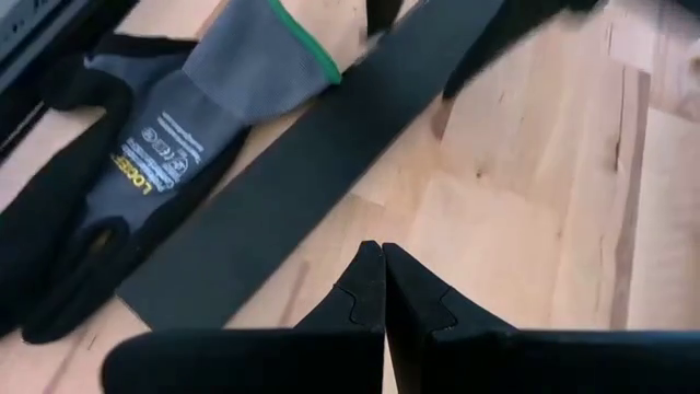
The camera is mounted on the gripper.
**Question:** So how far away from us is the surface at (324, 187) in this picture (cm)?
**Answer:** 20.3 centimeters.

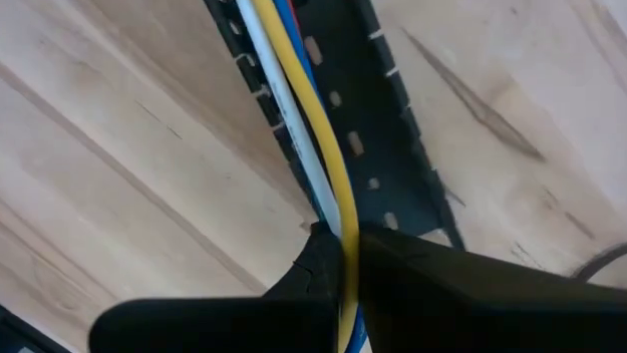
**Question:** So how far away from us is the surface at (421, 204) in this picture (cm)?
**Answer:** 17.0 centimeters.

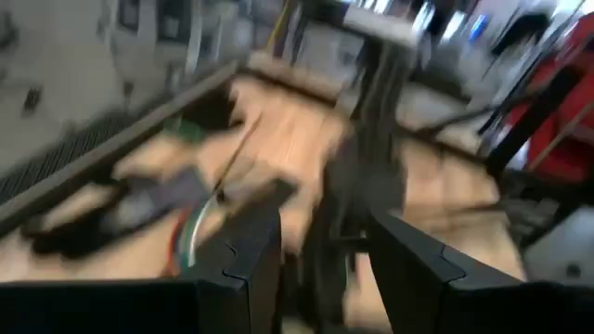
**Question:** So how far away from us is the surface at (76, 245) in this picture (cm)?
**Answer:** 36.6 centimeters.

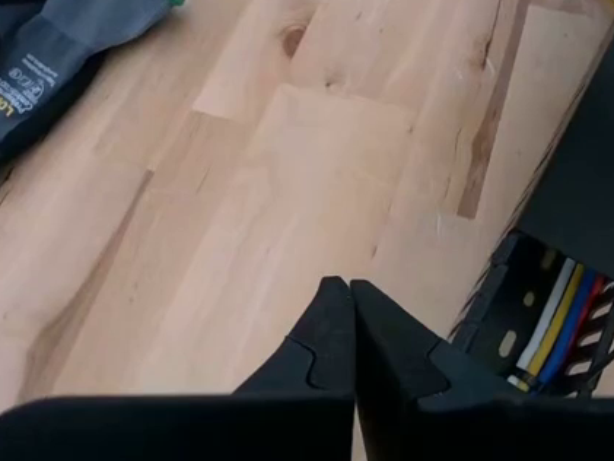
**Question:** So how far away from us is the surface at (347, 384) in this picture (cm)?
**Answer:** 6.1 centimeters.

